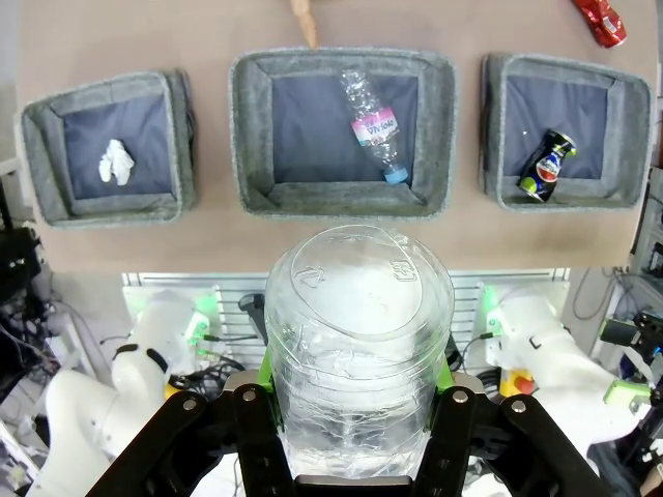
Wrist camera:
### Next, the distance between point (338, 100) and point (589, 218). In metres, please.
0.488 m.

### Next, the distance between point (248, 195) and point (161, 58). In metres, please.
0.260 m.

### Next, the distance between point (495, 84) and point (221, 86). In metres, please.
0.386 m.

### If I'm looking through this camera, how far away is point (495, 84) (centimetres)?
43.6 cm.

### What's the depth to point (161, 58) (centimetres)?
47.2 cm.

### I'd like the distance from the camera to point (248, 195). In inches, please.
19.9 in.

